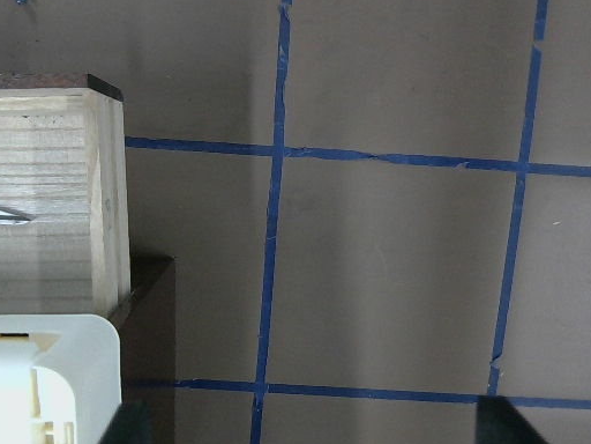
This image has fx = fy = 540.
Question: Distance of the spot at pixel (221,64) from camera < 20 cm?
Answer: No

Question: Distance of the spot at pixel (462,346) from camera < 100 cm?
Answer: Yes

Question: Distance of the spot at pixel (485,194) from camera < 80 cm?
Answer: Yes

